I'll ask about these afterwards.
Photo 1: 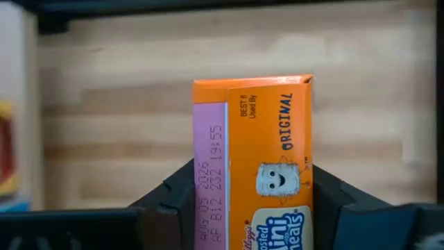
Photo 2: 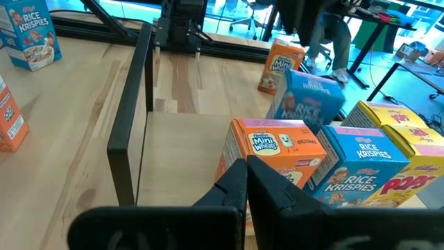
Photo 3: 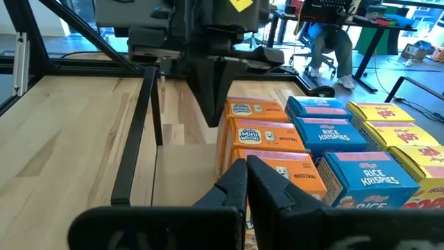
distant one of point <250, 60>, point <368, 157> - Point <250, 60>.
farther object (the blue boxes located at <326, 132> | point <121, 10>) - Point <121, 10>.
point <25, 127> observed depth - 433 mm.
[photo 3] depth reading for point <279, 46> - 3534 mm.
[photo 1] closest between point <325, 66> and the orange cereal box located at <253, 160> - The orange cereal box located at <253, 160>.
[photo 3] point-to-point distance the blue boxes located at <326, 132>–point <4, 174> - 467 mm.
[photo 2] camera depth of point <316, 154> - 183 mm.
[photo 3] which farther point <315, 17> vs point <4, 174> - Point <315, 17>.
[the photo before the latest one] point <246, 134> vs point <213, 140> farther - Point <213, 140>.
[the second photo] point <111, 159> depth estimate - 134 mm.
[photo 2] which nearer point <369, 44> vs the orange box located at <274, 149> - The orange box located at <274, 149>.
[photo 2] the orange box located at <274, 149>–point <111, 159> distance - 113 mm.
